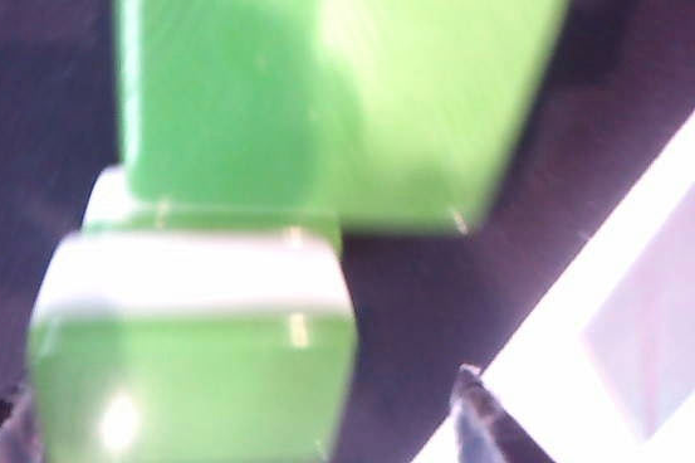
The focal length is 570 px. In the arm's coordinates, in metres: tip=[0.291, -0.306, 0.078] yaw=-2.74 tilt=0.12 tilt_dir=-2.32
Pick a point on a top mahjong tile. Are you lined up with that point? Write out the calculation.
Top mahjong tile: pixel (194, 381)
Spot straight below the gripper: (247, 391)
Error right in the picture: about -0.007 m
Error up in the picture: about 0.012 m
Picture right, in the arm's axes = (cos(yaw), sin(yaw)) = (cos(-2.74), sin(-2.74)) = (-0.920, -0.391)
Picture up, in the arm's axes = (-sin(yaw), cos(yaw)) = (0.391, -0.920)
Move = error right * picture right + error up * picture up = -0.007 * (-0.920, -0.391) + 0.012 * (0.391, -0.920) = (0.011, -0.008) m
Target = tip + move = (0.291, -0.306) + (0.011, -0.008) = (0.302, -0.314) m
Distance to move = sqrt(0.011^2 + (-0.008)^2) = 0.014 m
Lined up (within 0.02 m)? 0.014 < 0.02, so yes
